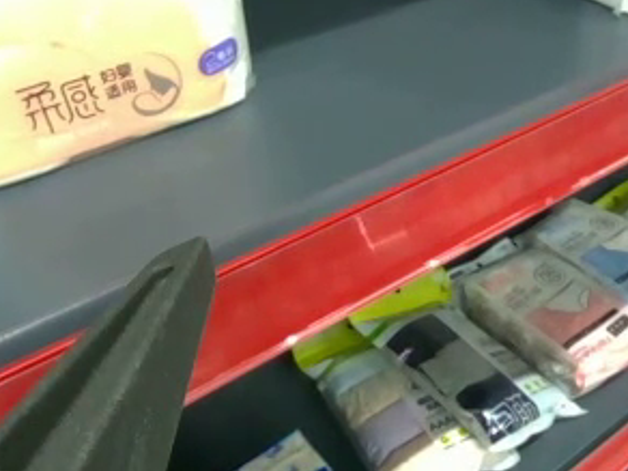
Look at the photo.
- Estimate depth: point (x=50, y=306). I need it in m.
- 0.249 m
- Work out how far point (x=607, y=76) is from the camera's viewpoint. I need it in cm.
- 33.3 cm
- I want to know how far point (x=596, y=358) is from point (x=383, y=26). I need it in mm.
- 442 mm
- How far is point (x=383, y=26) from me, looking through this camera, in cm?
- 40.1 cm
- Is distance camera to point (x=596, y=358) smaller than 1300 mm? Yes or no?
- Yes
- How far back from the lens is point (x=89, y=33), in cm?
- 29.5 cm
